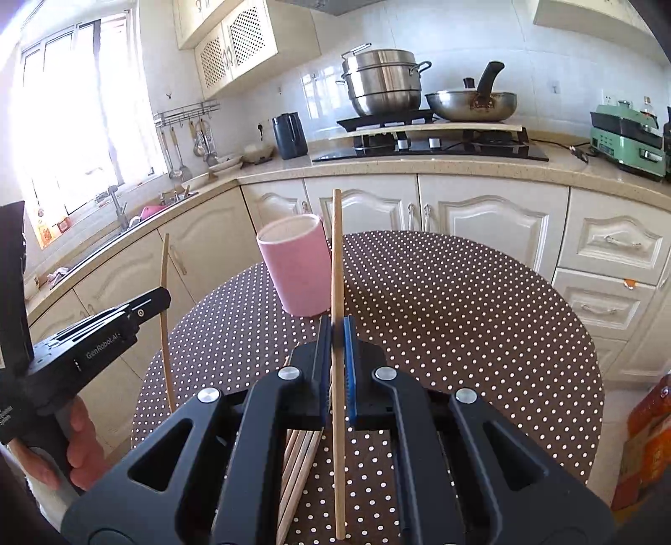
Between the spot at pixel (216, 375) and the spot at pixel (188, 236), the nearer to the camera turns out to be the spot at pixel (216, 375).
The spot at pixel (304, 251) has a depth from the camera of twenty-nine centimetres.
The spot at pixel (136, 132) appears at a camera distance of one hundred ten centimetres.
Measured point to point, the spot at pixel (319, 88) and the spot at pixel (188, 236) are one hundred five centimetres apart.
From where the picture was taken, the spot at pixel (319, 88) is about one hundred twenty-four centimetres away.
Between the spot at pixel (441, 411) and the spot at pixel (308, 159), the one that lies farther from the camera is the spot at pixel (308, 159).
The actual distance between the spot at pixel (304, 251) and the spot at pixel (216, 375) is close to nineteen centimetres.
